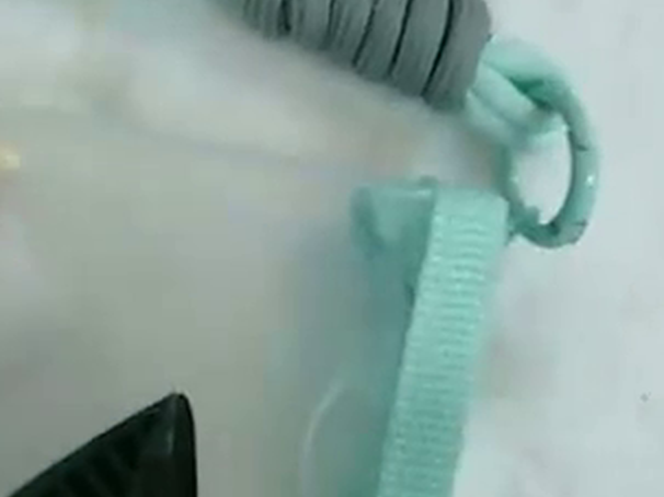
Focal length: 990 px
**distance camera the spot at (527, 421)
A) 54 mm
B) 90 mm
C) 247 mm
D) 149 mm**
D) 149 mm

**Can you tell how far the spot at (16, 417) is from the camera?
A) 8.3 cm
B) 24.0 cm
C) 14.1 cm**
C) 14.1 cm

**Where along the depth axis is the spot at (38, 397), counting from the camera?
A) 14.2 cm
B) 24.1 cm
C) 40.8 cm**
A) 14.2 cm

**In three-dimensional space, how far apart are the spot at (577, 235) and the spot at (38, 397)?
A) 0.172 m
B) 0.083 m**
B) 0.083 m

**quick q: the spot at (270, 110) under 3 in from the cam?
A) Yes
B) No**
B) No

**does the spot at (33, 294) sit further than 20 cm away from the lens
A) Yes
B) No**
B) No

